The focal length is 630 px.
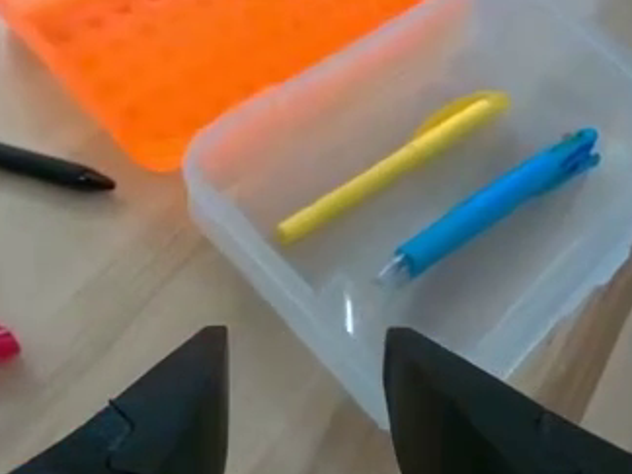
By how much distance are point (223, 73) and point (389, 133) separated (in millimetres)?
81

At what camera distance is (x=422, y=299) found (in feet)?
0.844

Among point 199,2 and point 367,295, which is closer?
point 367,295

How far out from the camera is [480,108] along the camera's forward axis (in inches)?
12.13

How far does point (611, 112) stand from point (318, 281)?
0.620 feet

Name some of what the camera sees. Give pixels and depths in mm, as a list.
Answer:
- yellow pen (391,170): 278 mm
- blue pen (488,209): 275 mm

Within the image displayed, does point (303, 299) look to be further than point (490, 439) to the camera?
Yes

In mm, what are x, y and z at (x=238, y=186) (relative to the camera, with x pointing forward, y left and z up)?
(261, 33, 21)

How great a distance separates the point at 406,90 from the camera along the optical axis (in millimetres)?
314

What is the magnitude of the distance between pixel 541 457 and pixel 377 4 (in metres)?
0.314

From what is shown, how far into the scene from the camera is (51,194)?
0.238 metres

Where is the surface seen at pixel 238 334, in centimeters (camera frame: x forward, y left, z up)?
(23.0, 2.9, -3.6)

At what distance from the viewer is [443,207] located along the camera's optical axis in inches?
11.17

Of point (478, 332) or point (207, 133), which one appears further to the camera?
point (478, 332)

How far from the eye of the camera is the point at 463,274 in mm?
269

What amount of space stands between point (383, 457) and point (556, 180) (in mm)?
157

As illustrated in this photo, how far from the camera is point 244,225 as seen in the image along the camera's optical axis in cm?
21.5

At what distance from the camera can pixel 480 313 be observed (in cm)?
26.1
